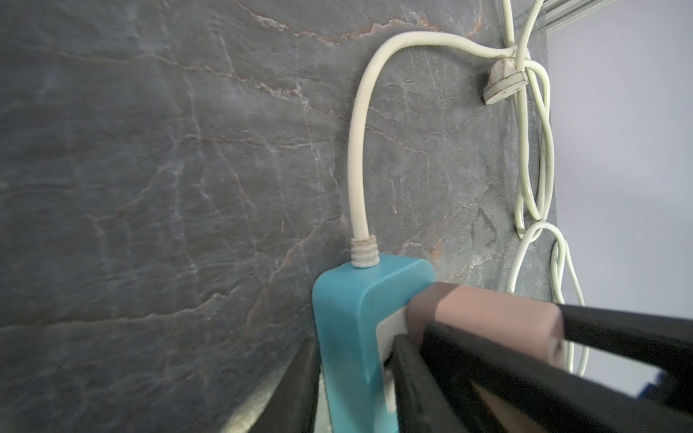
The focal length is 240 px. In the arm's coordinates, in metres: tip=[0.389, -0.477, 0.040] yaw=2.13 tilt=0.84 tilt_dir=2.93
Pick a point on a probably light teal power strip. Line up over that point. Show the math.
Probably light teal power strip: pixel (338, 300)
Going straight down, the gripper lands at: (349, 353)
Gap right in the picture ≈ -0.004 m
Gap up in the picture ≈ 0.019 m
Picture right, in the arm's axes = (cos(yaw), sin(yaw)) = (cos(2.13), sin(2.13)) = (-0.531, 0.848)
Picture up, in the arm's axes = (-sin(yaw), cos(yaw)) = (-0.848, -0.531)
Move = gap right × picture right + gap up × picture up = -0.004 × (-0.531, 0.848) + 0.019 × (-0.848, -0.531) = (-0.014, -0.013) m
Goal = tip + move = (0.389, -0.477) + (-0.014, -0.013) = (0.375, -0.490) m
Length of the move = √((-0.014)² + (-0.013)²) = 0.019 m
Lined up before the move (within 0.02 m)? 0.019 < 0.02, so yes
